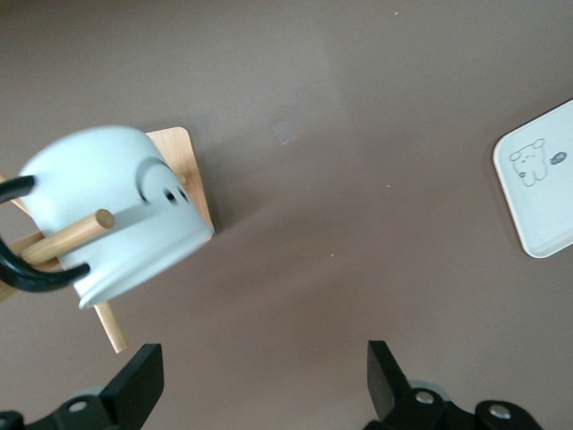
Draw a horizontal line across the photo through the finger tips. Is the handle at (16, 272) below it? No.
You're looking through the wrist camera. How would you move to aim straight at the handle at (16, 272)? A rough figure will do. Left: 121 millimetres and up: 36 millimetres.
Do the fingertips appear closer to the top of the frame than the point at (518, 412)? Yes.
